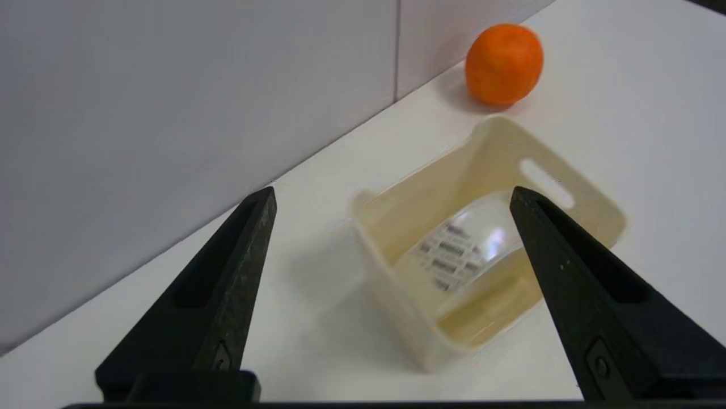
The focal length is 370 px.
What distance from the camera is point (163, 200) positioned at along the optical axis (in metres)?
0.297

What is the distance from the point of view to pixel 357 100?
14.59 inches

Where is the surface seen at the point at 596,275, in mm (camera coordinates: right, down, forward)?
(57, 17, 88)

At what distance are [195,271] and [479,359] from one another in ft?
0.813

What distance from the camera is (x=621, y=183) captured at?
1.133ft

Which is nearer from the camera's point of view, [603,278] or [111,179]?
[603,278]

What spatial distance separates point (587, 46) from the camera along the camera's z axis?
1.483 ft

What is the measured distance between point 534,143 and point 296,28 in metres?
0.189

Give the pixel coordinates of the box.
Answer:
(573, 188)

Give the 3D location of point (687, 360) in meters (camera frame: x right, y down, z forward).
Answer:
(0.058, 0.027, 0.065)

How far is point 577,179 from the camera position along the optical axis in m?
0.214

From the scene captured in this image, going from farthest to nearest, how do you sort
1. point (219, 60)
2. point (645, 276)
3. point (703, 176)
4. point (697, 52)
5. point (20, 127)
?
point (697, 52)
point (703, 176)
point (645, 276)
point (219, 60)
point (20, 127)

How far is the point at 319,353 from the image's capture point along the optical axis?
0.280 m

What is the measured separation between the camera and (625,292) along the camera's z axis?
0.266 feet

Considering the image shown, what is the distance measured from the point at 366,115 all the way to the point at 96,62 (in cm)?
24.9

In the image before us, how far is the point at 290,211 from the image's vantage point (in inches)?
13.74

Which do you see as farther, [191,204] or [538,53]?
[538,53]
